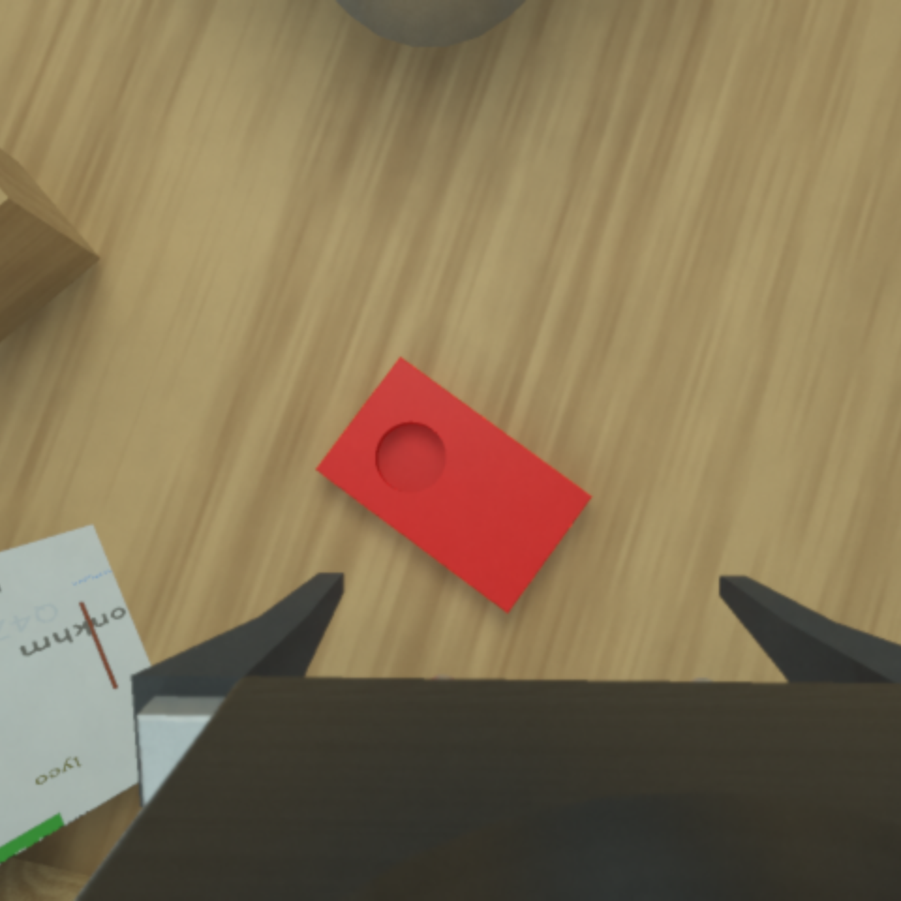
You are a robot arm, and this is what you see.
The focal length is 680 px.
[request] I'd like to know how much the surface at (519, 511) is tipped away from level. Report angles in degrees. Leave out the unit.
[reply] 0
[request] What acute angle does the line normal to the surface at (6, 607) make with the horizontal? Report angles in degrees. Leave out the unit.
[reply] 44
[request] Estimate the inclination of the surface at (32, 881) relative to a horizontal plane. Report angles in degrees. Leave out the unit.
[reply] 90
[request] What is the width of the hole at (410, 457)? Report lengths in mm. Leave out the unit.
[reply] 21
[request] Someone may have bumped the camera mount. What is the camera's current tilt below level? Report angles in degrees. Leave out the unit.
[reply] 85
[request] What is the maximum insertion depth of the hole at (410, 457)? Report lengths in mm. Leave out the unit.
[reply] 6
